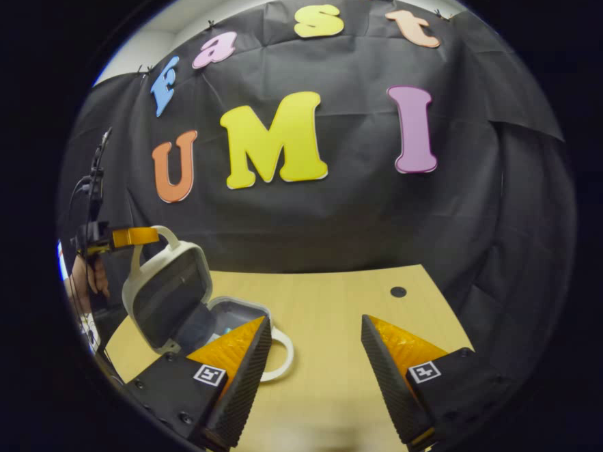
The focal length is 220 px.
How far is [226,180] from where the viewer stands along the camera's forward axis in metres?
0.74

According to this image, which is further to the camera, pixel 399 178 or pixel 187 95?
pixel 187 95

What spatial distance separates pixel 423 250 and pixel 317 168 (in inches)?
19.86

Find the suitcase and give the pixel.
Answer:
(199,316)

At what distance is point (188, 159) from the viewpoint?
30.15 inches

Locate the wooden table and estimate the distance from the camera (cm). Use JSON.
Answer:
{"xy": [335, 330], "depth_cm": 48.5}

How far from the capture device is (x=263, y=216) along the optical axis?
2.421ft

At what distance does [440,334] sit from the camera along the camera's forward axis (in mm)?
381

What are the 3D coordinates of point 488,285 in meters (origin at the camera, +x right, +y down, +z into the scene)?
(0.881, 0.328, 0.690)

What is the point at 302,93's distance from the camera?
1.889ft

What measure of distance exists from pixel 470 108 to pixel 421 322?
2.781 feet

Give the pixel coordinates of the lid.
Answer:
[168, 302]

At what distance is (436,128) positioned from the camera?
516mm

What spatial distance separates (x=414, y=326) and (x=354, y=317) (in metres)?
0.17

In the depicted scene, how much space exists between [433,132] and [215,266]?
3.361 ft

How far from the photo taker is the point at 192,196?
2.654 ft

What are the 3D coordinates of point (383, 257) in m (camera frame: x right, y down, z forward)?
(0.292, 0.130, 0.720)

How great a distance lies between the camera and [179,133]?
2.442 ft

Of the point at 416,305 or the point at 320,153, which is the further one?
the point at 320,153

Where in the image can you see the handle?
(170, 235)

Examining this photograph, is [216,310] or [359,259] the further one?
[359,259]
